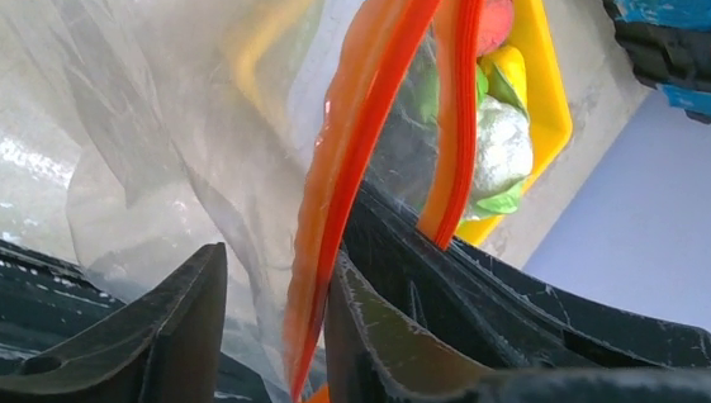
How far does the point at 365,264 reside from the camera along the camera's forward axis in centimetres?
18.1

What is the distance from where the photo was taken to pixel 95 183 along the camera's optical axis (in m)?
0.358

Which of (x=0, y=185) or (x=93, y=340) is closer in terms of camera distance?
(x=93, y=340)

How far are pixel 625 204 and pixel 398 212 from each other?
0.807 metres

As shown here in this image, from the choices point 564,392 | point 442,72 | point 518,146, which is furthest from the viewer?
point 518,146

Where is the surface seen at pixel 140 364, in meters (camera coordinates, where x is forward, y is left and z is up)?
(0.073, 0.029, -0.022)

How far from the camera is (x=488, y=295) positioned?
0.548ft

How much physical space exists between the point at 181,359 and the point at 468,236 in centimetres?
52.6

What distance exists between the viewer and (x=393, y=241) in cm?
16.9

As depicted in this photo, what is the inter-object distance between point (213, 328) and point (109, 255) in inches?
11.96

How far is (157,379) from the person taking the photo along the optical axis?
6.9 cm

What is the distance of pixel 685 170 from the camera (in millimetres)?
850

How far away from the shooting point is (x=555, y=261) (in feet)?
2.946

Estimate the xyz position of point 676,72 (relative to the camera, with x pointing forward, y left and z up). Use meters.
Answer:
(0.655, -0.366, 0.149)

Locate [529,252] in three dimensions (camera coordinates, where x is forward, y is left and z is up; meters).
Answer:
(0.849, -0.255, -0.075)

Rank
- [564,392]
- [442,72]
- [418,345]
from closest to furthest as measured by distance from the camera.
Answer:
[564,392]
[418,345]
[442,72]

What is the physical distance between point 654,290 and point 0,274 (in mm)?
803

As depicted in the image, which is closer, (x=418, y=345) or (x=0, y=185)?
(x=418, y=345)

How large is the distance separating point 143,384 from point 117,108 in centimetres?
30.5

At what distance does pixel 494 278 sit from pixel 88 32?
0.888ft

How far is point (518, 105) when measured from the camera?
516 millimetres

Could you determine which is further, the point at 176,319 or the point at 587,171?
the point at 587,171

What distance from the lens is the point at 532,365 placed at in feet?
0.519
